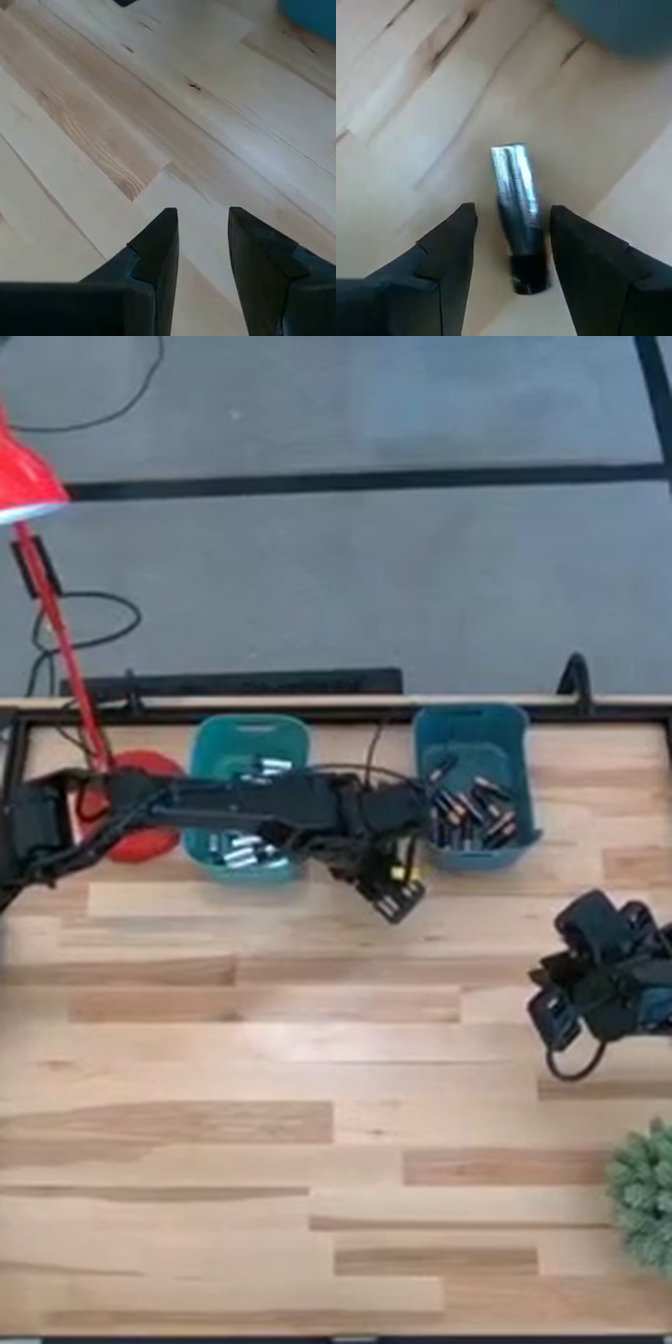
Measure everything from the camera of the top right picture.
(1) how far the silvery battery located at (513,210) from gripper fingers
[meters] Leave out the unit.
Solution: 0.017
